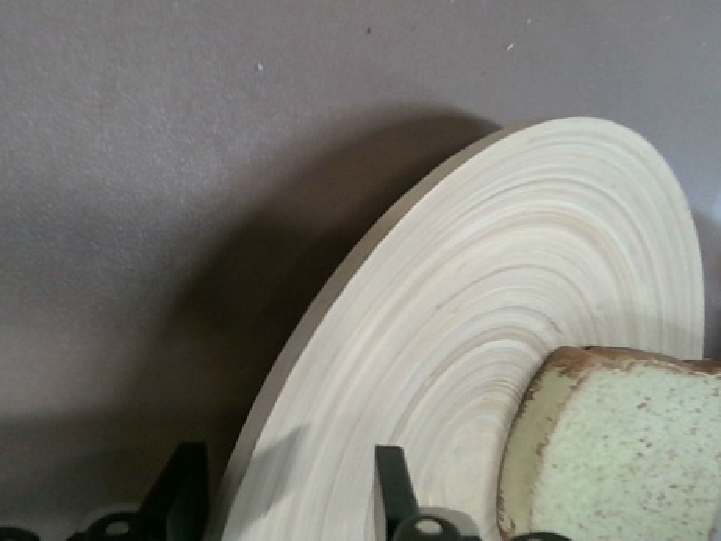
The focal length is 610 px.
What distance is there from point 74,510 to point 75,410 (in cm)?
2.7

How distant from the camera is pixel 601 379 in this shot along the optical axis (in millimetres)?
263

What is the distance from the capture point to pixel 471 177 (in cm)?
17.8

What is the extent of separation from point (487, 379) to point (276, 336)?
3.72 inches

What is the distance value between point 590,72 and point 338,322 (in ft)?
0.661

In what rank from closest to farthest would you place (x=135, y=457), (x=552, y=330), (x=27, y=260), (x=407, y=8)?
(x=27, y=260)
(x=135, y=457)
(x=407, y=8)
(x=552, y=330)

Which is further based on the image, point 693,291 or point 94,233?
point 693,291

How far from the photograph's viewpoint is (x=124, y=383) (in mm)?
156

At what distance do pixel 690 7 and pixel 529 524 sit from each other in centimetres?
28.9

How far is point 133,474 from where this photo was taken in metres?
0.162

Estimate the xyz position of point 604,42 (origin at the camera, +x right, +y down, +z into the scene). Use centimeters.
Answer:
(11.4, -10.6, 28.8)

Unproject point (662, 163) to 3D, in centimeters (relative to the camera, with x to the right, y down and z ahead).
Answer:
(12.5, -4.5, 25.8)

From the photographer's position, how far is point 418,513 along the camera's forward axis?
12.4cm

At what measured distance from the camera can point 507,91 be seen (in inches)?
9.61

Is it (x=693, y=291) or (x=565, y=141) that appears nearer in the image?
(x=565, y=141)

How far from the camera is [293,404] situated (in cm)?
14.7

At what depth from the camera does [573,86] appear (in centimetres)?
27.7

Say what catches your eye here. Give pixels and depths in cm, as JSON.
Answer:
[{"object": "toast", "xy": [626, 462], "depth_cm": 28.3}]
